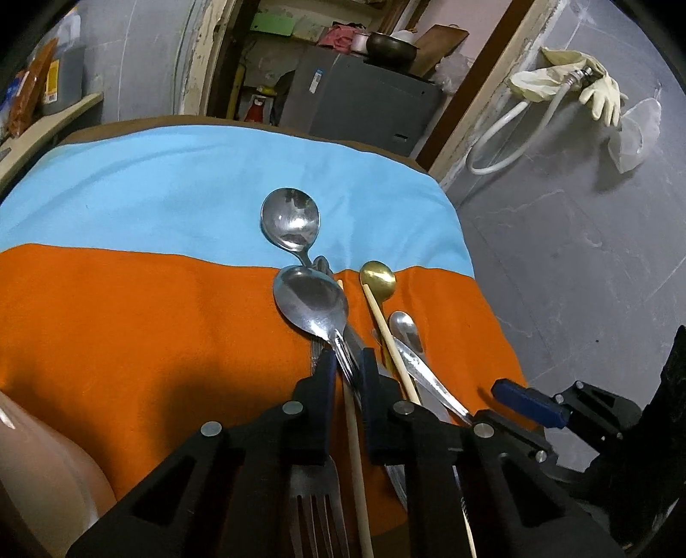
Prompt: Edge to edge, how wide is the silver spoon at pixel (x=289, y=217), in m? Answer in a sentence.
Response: Side to side, the width of the silver spoon at pixel (x=289, y=217) is about 0.040 meters.

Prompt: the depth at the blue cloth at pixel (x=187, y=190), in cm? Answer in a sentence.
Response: The camera sees the blue cloth at pixel (x=187, y=190) at a depth of 15.0 centimeters.

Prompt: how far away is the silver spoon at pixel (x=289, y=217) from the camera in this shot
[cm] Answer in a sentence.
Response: Seen from the camera, the silver spoon at pixel (x=289, y=217) lies at a depth of 16.8 centimeters.

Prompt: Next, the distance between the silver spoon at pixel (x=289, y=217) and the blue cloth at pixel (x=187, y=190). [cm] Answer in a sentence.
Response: The straight-line distance between the silver spoon at pixel (x=289, y=217) and the blue cloth at pixel (x=187, y=190) is 7.8 centimeters.

